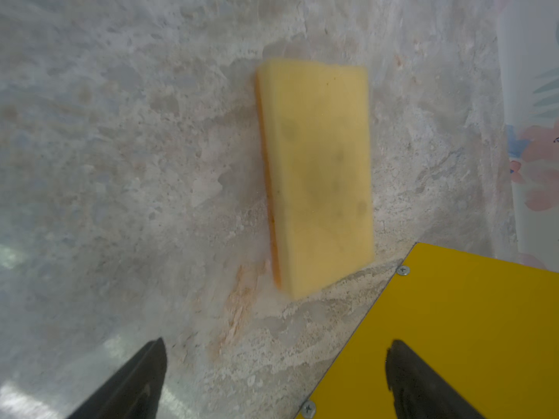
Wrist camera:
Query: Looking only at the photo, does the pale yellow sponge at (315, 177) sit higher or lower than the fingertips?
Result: In the photo, the pale yellow sponge at (315, 177) appears higher than the fingertips.
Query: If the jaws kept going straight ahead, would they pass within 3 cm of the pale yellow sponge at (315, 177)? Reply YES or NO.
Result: NO
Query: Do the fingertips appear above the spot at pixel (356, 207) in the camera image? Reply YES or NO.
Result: NO.
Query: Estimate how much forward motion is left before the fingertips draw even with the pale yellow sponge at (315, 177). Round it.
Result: It's 7 cm.
